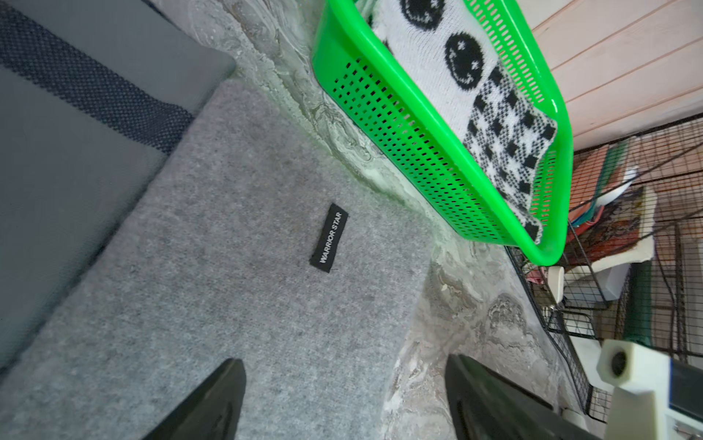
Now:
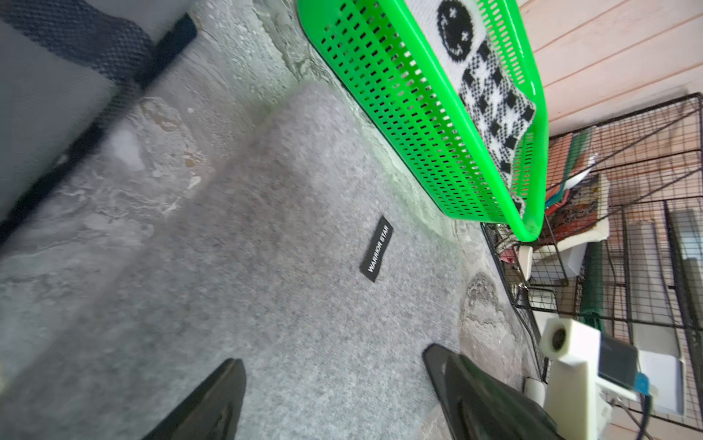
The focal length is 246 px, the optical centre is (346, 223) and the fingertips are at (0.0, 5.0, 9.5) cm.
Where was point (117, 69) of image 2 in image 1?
[168, 143]
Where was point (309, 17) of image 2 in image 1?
[322, 72]
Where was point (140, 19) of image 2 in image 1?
[185, 104]
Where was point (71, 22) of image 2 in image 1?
[139, 112]
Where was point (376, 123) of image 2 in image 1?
[386, 155]
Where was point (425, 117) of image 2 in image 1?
[429, 151]
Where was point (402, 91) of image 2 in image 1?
[406, 130]
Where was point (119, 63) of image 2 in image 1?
[170, 139]
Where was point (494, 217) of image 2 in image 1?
[507, 240]
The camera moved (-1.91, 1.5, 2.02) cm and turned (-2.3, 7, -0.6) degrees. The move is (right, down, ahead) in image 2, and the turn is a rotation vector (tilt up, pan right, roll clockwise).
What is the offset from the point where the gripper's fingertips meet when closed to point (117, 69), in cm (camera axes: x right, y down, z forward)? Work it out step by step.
Match in image 1: (168, 143)
Lens distortion: small
Corrected for the turn = (168, 143) rotated by (2.3, -7, 0.6) degrees = (115, 120)
Disparity in y = 120 − 69 = 51 px
Pixels from centre = 120 − 223 = -103 px
Depth = (focal length × move down − pixels from centre × move ahead) ÷ disparity = (246 × 1.5 − (-103) × 2.02) ÷ 51 = (369 − (-208.06)) ÷ 51 = 577.06 ÷ 51 = 11.3 cm
Right of the camera ≈ -10.5 cm
Down from the camera ≈ -6.7 cm
Offset = (right, down, depth) − fingertips = (-10.5, -6.7, 11.3) − (0.0, 5.0, 9.5) = (-10.5, -11.7, 1.8) cm
Would the fingertips close on that exact spot? no
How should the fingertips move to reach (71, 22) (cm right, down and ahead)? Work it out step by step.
Match in image 1: (139, 112)
Lens distortion: small
Corrected for the turn = (139, 112) rotated by (2.3, -7, 0.6) degrees = (78, 82)
Disparity in y = 82 − 22 = 60 px
Pixels from centre = 82 − 223 = -141 px
Depth = (focal length × move down − pixels from centre × move ahead) ÷ disparity = (246 × 1.5 − (-141) × 2.02) ÷ 60 = (369 − (-284.82)) ÷ 60 = 653.82 ÷ 60 = 10.9 cm
Right of the camera ≈ -12.2 cm
Down from the camera ≈ -8.3 cm
Offset = (right, down, depth) − fingertips = (-12.2, -8.3, 10.9) − (0.0, 5.0, 9.5) = (-12.2, -13.3, 1.4) cm
Would the fingertips close on that exact spot? no
